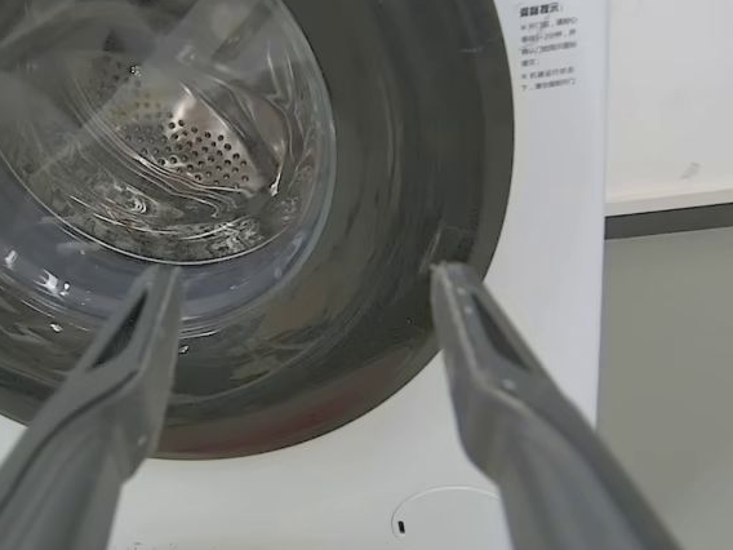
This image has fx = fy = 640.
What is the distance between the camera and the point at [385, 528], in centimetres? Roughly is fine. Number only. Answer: 61
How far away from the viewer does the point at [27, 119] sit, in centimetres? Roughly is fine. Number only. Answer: 44
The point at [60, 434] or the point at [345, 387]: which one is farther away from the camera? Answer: point at [345, 387]
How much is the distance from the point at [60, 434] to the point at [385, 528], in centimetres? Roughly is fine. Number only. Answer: 58
